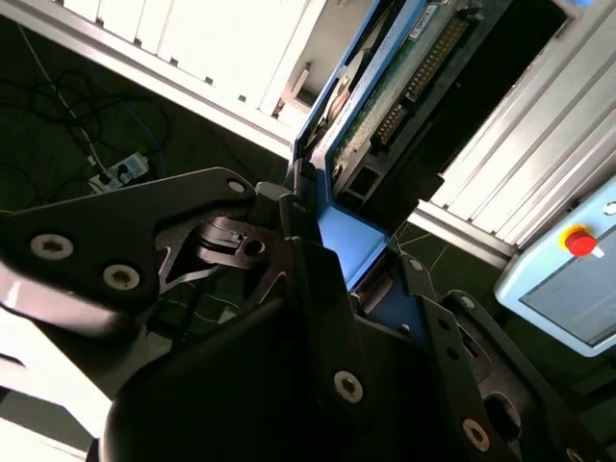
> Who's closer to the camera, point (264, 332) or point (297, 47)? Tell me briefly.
Pretty sure it's point (264, 332).
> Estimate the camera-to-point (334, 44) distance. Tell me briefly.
Roughly 383 mm from the viewpoint.
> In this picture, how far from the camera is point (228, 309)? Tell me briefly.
1656 mm or so.
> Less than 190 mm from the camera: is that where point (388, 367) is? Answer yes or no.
yes
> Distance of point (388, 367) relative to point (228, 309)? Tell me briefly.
They're about 1644 mm apart.
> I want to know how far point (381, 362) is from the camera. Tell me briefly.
Roughly 84 mm from the viewpoint.
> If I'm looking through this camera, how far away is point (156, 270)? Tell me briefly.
That's 74 mm.
